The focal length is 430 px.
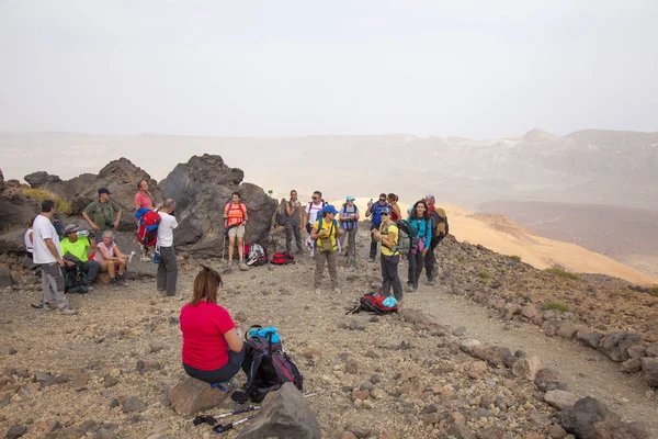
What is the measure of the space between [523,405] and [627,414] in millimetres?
1255

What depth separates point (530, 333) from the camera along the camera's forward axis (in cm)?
760

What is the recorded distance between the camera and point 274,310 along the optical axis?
7.89 meters

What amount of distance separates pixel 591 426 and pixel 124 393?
4.77 metres

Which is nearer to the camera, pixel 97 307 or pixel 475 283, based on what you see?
pixel 97 307

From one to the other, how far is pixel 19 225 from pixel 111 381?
8195 mm

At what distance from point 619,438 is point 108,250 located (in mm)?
9076

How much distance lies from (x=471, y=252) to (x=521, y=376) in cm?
1085

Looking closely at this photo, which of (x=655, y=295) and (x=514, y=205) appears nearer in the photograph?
(x=655, y=295)

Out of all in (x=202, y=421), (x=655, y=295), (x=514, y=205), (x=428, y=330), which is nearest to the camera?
(x=202, y=421)

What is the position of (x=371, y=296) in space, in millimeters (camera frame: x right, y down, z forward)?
(780, 1428, 7965)

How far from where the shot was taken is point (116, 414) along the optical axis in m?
4.39

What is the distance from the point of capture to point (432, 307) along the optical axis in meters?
8.77

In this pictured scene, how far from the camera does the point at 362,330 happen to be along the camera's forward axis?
691 centimetres

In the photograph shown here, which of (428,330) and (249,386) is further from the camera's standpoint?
(428,330)

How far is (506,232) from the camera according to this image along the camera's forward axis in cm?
3416

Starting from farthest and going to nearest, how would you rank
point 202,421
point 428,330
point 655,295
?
point 655,295, point 428,330, point 202,421

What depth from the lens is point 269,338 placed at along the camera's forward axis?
4.79 metres

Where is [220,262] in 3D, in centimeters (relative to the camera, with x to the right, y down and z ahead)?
(-286, 115, 1144)

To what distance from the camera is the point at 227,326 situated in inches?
166

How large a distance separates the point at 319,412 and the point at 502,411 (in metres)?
1.97

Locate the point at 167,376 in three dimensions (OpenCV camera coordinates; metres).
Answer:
(-1.96, 1.91, 5.24)

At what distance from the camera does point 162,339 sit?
21.0 feet
